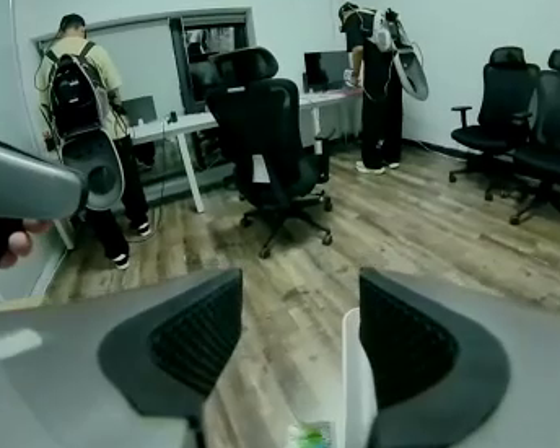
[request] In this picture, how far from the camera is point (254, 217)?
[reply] 1.93 m
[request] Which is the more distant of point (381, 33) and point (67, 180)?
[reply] point (381, 33)
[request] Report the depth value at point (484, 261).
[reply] 1.15 m
